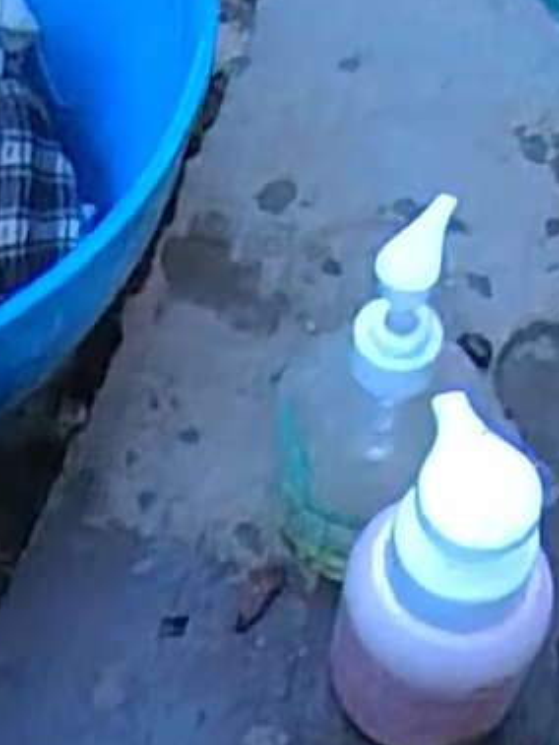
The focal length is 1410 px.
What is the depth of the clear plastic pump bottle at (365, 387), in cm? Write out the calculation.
Edges: (451, 195), (334, 580)
Physical size ≈ 14.1 cm
Size in pixels = √((451 − 334)² + (580 − 195)²) = 402 px
Depth = focal length × physical size / size in pixels = 1410 × 14.1 / 402 = 49.5 cm
